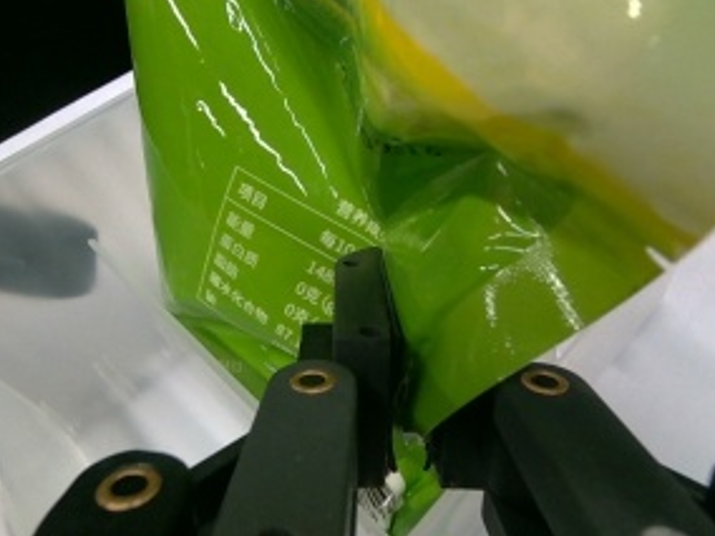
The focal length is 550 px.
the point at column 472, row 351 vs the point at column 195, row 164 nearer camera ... The point at column 472, row 351
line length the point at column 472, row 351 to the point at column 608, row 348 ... 11.6 centimetres
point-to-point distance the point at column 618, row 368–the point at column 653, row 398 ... 1.3 centimetres
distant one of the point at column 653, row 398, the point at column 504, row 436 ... The point at column 653, row 398
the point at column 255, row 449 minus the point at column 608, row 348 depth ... -10.9 centimetres
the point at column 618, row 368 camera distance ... 17.1 centimetres
